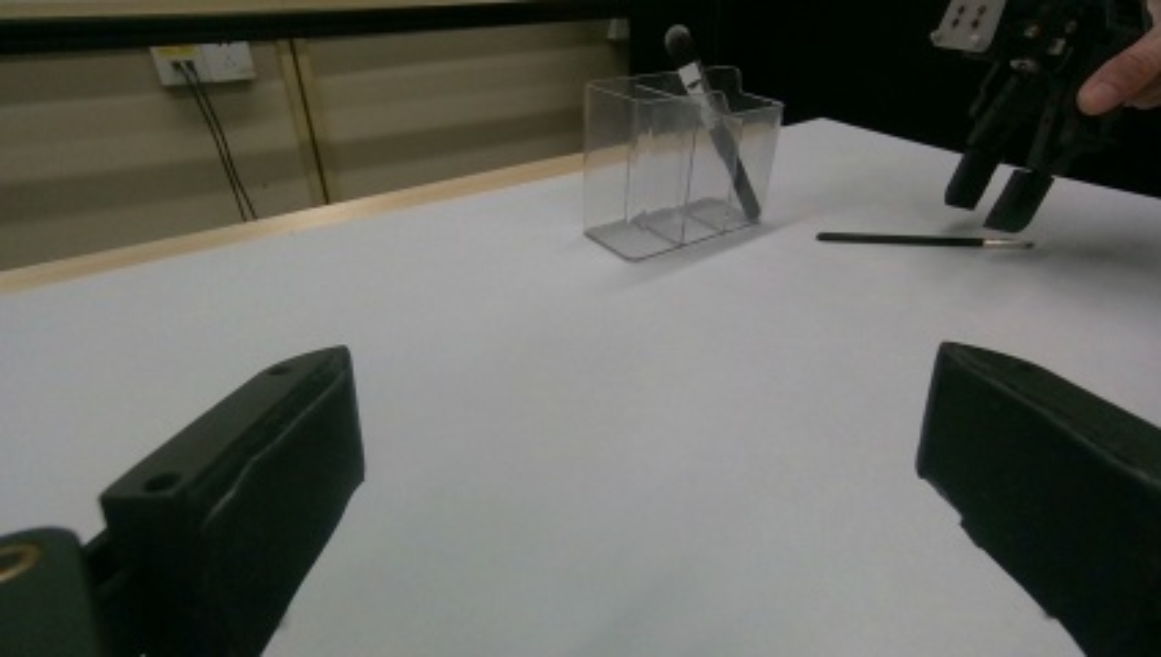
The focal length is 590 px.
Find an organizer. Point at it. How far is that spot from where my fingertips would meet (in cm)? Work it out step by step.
Where the fingertips would meet: at (635, 363), depth ≈ 11.2 cm
Organizer: at (680, 146), depth ≈ 35.3 cm
Forward = object depth - fingertip depth = 35.3 - 11.2 = 24.1 cm
Right of the fingertips ≈ 5.0 cm
Down from the fingertips ≈ -11.5 cm
Total distance = √(forward² + right² + down²) = √(24.1² + 5.0² + (-11.5)²) = 27.2 cm
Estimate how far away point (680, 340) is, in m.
0.306
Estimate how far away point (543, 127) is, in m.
1.741
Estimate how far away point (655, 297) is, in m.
0.343
